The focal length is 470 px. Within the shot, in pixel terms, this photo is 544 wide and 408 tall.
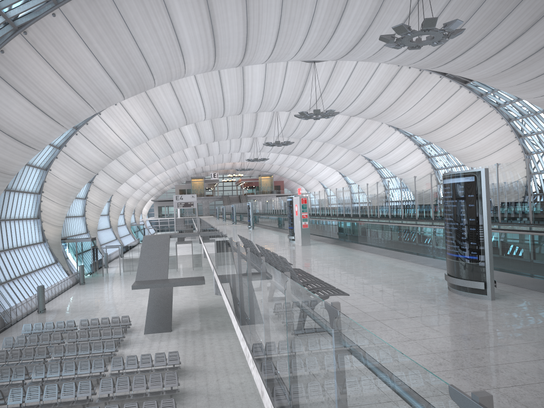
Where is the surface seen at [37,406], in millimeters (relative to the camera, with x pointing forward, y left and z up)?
(15220, 7577, -6548)

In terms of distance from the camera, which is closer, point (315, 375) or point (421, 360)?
point (315, 375)

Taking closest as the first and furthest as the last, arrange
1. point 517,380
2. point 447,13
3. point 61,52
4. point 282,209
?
point 517,380 → point 61,52 → point 447,13 → point 282,209

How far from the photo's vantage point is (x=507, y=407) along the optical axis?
3276mm

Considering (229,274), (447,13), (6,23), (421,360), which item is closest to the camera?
(421,360)

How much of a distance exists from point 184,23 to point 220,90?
1809 centimetres

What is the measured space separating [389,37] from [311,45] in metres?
9.01

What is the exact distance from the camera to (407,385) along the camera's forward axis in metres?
1.25

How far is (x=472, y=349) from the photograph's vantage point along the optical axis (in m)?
4.56

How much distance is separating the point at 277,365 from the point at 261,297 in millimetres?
723

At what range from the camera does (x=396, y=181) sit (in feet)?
51.3

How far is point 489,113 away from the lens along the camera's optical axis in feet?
155

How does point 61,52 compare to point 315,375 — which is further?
point 61,52

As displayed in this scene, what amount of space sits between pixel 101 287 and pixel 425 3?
34.3m

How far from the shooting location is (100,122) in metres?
41.2

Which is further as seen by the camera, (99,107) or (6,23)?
(99,107)

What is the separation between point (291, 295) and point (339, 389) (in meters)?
0.85

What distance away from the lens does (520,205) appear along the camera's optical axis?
32.2 feet

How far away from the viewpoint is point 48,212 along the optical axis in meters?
43.6

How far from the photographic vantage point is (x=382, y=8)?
27478 mm

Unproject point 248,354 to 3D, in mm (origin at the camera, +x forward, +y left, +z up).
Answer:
(5120, 251, -1631)

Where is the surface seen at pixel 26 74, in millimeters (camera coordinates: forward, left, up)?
(23677, 12349, 6501)

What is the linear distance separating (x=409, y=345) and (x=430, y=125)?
49.4 m
